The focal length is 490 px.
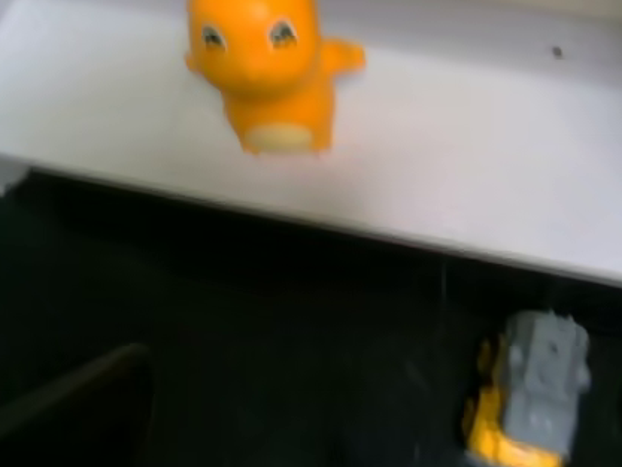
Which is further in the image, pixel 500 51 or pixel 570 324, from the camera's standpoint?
pixel 500 51

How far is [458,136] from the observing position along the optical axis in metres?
0.310

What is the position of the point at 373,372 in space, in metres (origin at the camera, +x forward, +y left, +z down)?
(0.351, -0.047, 0.102)

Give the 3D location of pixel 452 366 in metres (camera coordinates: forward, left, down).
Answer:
(0.346, -0.105, 0.098)

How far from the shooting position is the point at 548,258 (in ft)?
0.906

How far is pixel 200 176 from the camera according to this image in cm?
31.5

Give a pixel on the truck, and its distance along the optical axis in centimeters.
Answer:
(533, 399), 26.8 centimeters

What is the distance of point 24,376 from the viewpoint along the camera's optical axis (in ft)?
1.228

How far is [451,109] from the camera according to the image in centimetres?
31.7

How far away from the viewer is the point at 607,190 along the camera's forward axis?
287mm

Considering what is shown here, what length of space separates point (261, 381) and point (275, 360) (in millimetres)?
17

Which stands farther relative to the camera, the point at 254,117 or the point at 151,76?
the point at 151,76

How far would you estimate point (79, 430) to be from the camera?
3.13 inches

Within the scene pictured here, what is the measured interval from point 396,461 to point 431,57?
0.282m

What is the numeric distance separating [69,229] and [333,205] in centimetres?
24.0

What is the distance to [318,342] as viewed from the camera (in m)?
0.362

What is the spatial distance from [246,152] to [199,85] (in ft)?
0.213

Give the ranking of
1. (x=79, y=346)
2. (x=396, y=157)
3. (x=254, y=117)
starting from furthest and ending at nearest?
(x=79, y=346)
(x=396, y=157)
(x=254, y=117)
